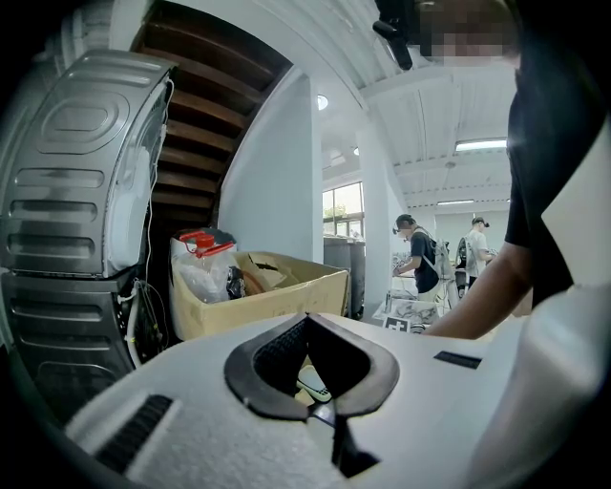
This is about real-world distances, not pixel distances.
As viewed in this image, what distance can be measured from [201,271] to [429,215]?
21.731 ft

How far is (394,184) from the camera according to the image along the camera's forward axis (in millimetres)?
2916

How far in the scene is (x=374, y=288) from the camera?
1.329 metres

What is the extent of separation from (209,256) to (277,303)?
29.4cm

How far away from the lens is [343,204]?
4.266 meters

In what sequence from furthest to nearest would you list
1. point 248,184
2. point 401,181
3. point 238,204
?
point 401,181
point 238,204
point 248,184

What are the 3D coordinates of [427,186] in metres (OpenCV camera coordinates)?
(3.507, -1.616, 3.267)

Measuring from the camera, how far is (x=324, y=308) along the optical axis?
17.60 inches

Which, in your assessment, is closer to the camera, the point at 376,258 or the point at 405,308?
the point at 405,308

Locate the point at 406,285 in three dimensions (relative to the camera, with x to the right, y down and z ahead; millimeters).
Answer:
(1242, 525, 1529)

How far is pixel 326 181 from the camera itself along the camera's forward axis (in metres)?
4.294

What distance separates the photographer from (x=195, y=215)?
1696 mm

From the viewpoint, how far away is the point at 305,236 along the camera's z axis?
31.09 inches

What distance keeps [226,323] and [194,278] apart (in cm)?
24.6

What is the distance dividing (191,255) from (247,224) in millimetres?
895

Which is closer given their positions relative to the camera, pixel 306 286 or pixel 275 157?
pixel 306 286

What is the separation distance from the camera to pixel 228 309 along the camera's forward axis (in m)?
0.221

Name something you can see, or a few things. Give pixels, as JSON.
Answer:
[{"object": "grey appliance", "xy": [76, 191]}]
